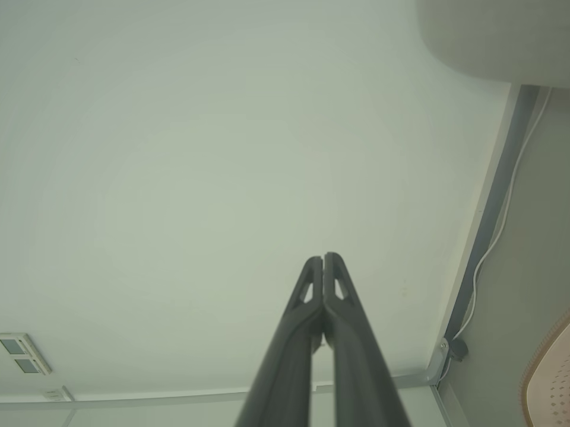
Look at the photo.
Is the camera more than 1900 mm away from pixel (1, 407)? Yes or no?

no

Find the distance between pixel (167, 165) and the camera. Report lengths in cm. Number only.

59.0

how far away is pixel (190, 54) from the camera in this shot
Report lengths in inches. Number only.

19.8

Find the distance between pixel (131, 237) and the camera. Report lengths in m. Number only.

0.662

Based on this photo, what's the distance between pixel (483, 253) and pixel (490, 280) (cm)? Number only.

6.9

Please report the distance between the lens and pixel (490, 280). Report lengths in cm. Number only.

68.3

